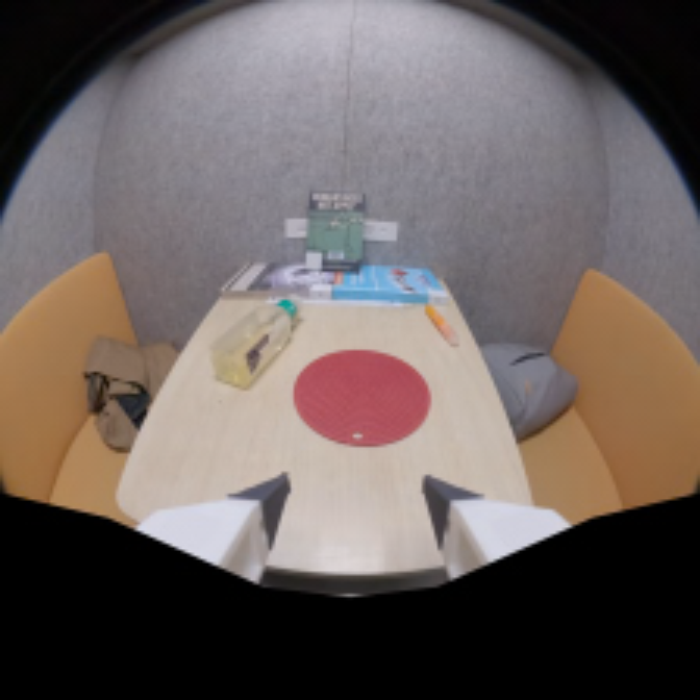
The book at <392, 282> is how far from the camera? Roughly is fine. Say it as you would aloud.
six hundred fifteen millimetres

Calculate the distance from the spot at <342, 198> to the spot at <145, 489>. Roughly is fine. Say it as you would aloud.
six hundred eighty-eight millimetres

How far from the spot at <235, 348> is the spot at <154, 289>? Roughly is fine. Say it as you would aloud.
six hundred sixty-two millimetres

